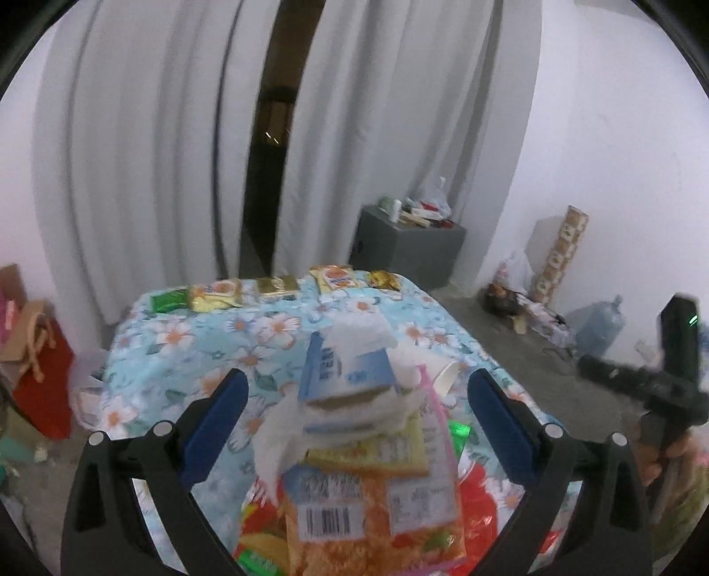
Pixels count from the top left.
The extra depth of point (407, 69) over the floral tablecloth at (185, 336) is 69 cm.
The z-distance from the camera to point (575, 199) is 136 cm.
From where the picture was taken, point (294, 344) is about 37 cm away.
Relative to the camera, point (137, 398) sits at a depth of 24 cm.
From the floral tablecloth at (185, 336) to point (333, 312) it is 24 cm.
